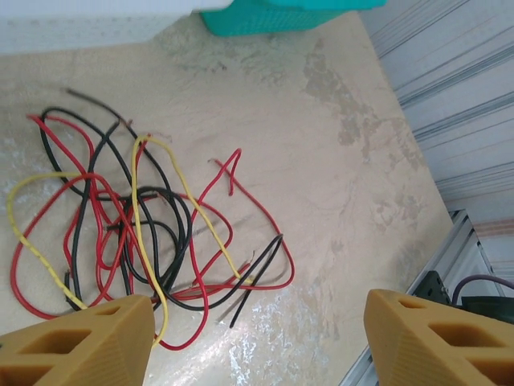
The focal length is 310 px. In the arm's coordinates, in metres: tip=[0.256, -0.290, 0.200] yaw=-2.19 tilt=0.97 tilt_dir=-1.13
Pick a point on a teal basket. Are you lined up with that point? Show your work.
Teal basket: pixel (249, 16)
Going straight down, the gripper lands at: (114, 302)
Offset right in the image ~ 0.069 m
Offset up in the image ~ 0.267 m
Image right, in the arm's axes = (cos(yaw), sin(yaw)) = (cos(-2.19), sin(-2.19)) = (-0.580, -0.814)
Image up, in the arm's axes = (-sin(yaw), cos(yaw)) = (0.814, -0.580)
Move = offset right * image right + offset up * image up = 0.069 * (-0.580, -0.814) + 0.267 * (0.814, -0.580) = (0.177, -0.211) m
New position = tip + move = (0.256, -0.290) + (0.177, -0.211) = (0.433, -0.501) m
Length of the move = sqrt(0.177**2 + (-0.211)**2) = 0.275 m
Lined up (within 0.02 m)? 0.275 >= 0.02, so no
